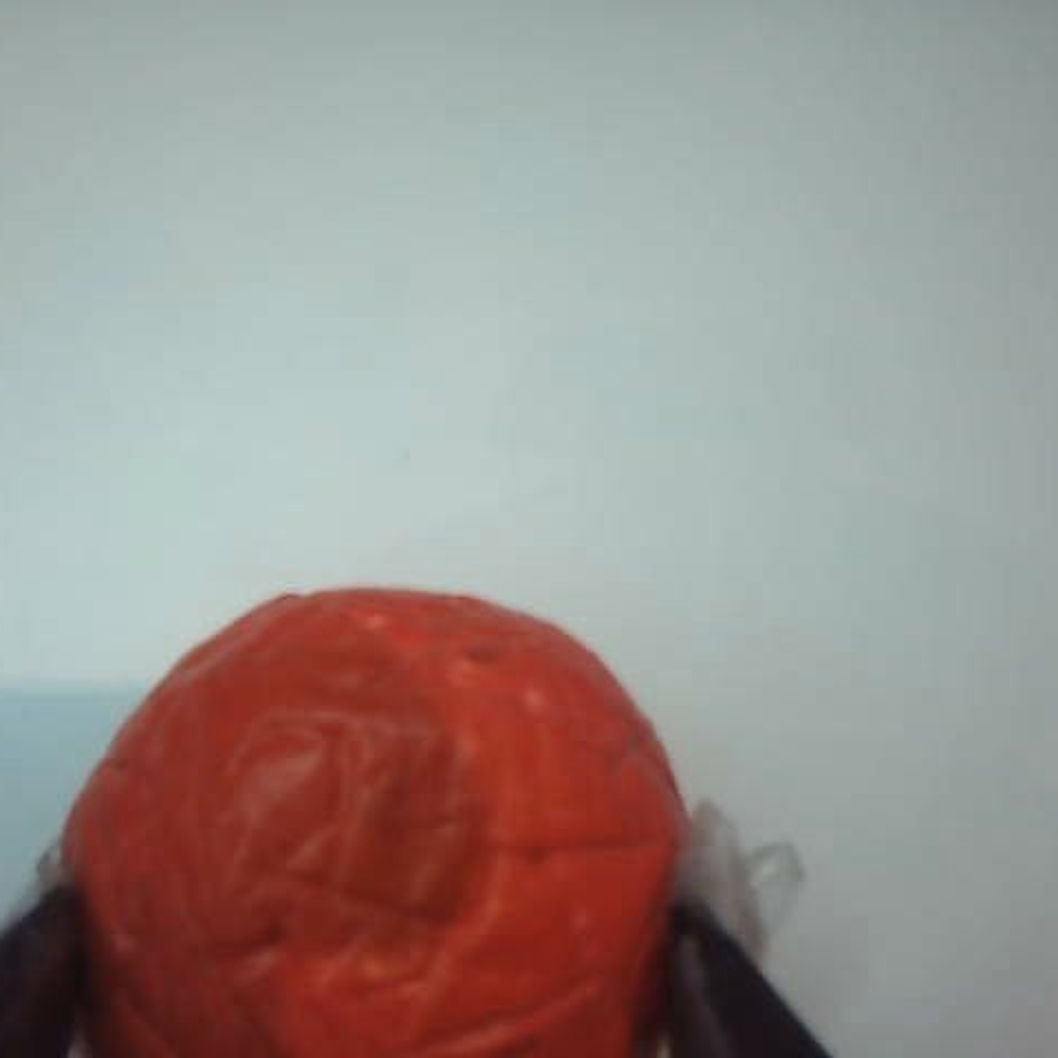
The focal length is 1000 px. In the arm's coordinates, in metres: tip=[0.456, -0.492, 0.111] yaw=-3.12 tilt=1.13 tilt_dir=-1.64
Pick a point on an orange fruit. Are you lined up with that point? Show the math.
Orange fruit: at (373, 827)
Where the gripper would land if lowered straight down: (366, 932)
Error right in the picture ≈ -0.002 m
Error up in the picture ≈ 0.004 m
Picture right, in the arm's axes = (cos(yaw), sin(yaw)) = (cos(-3.12), sin(-3.12)) = (-1.000, -0.022)
Picture up, in the arm's axes = (-sin(yaw), cos(yaw)) = (0.022, -1.000)
Move = error right * picture right + error up * picture up = -0.002 * (-1.000, -0.022) + 0.004 * (0.022, -1.000) = (0.002, -0.004) m
New position = tip + move = (0.456, -0.492) + (0.002, -0.004) = (0.458, -0.496) m
Distance to move = sqrt(0.002^2 + (-0.004)^2) = 0.004 m
Lined up (within 0.02 m)? 0.004 < 0.02, so yes
